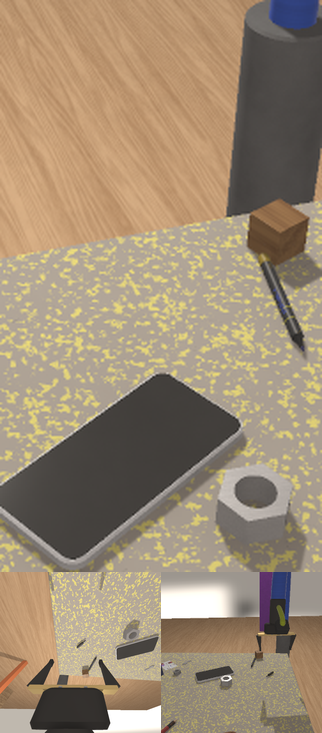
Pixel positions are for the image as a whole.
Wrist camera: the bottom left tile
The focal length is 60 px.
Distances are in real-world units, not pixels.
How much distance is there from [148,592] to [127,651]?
0.600 ft

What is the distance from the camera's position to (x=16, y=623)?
886 mm

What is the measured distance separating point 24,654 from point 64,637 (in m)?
1.41

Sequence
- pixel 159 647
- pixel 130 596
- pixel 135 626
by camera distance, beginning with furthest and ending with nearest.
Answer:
pixel 159 647, pixel 135 626, pixel 130 596

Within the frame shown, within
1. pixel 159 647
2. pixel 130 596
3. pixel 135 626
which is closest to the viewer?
pixel 130 596

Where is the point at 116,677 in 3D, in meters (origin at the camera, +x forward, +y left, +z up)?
(0.387, -0.224, -0.157)

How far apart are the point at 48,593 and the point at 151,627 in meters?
0.97

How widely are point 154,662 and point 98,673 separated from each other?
0.28 m

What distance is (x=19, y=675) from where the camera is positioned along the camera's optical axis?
5.206 feet

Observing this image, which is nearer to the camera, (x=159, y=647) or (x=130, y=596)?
(x=130, y=596)

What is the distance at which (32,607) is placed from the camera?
0.78 m

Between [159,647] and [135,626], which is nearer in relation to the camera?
[135,626]

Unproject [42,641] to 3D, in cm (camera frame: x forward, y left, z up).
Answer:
(105.4, 63.3, 17.8)

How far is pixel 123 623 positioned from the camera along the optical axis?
0.20 metres

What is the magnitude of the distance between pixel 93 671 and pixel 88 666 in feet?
0.17

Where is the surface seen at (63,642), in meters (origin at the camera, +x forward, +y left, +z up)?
(0.241, 0.066, 0.039)

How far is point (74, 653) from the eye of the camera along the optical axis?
0.27m

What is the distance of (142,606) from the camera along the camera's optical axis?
177 millimetres

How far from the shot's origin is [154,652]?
0.28 metres

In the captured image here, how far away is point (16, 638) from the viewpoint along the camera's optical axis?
1015 millimetres

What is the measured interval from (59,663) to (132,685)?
2640 mm

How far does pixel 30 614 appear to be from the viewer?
2.713ft
